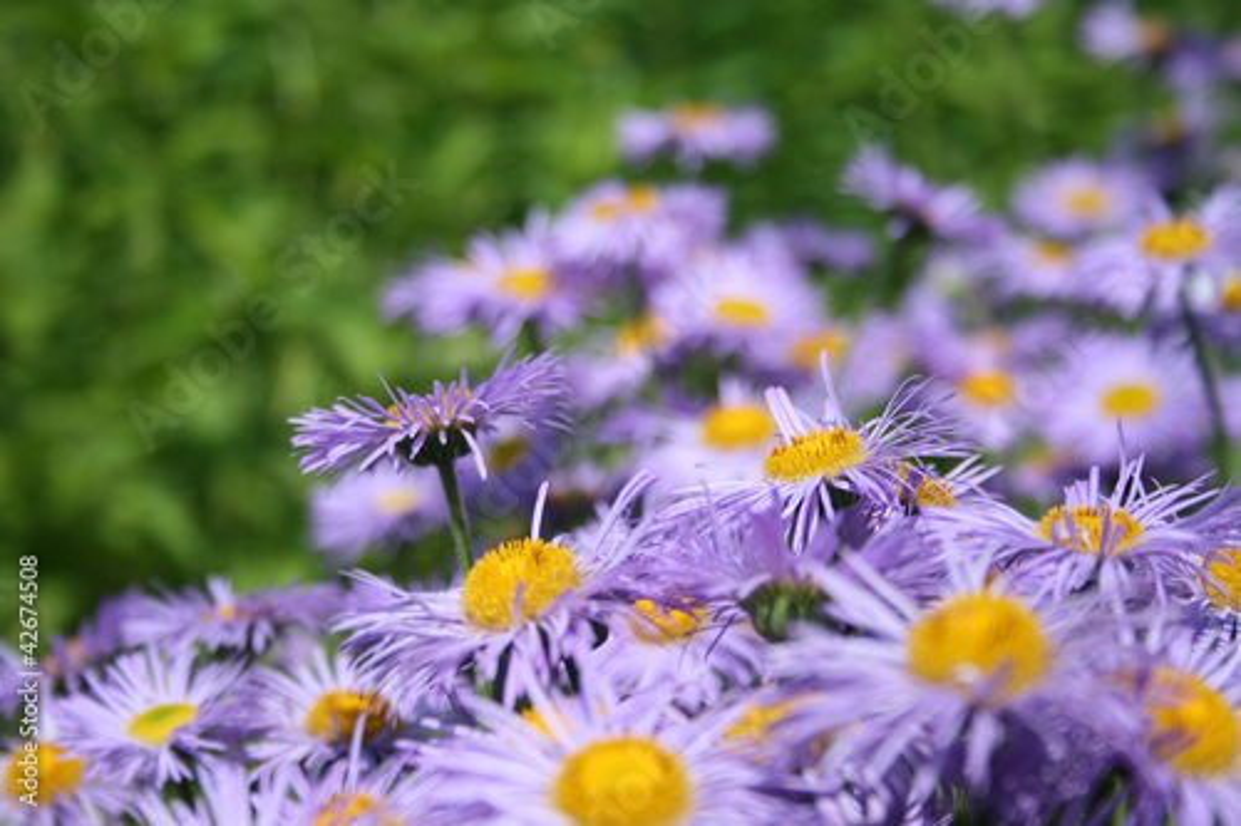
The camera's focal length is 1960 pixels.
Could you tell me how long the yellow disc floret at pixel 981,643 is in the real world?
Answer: 1.5 centimetres
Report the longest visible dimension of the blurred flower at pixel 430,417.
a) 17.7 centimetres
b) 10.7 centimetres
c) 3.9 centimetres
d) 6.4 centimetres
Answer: c
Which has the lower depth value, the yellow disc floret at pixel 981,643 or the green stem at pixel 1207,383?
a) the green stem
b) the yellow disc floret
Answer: b
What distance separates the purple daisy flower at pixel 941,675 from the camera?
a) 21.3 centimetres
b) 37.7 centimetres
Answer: a
